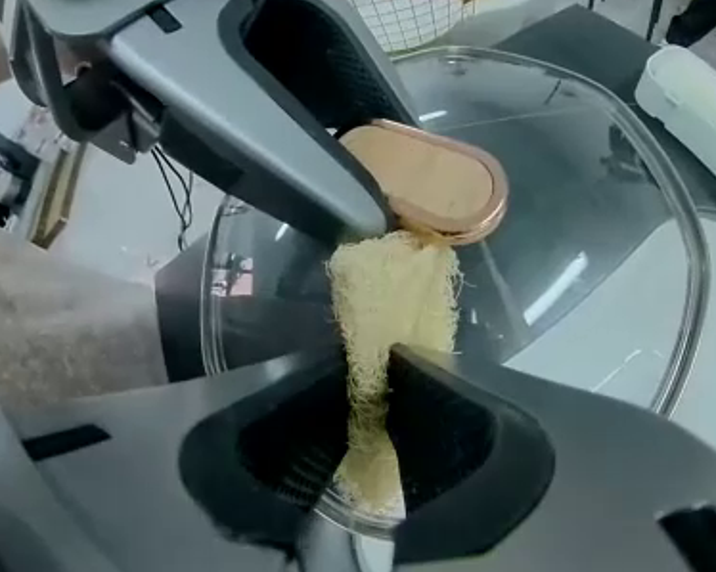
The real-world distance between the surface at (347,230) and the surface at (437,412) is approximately 6.4 cm.
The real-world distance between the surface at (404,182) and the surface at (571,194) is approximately 11.7 cm.
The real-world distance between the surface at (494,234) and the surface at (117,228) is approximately 243.2 cm.
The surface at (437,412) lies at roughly 8.7 cm from the camera.
